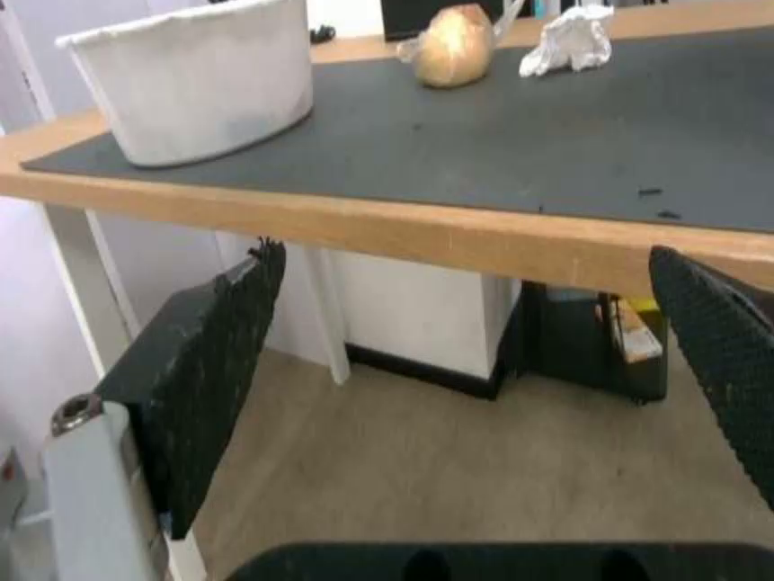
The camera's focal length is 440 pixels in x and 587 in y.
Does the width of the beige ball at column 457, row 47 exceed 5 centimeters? Yes.
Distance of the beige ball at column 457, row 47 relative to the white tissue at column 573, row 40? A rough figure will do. That's roughly 12 centimeters.
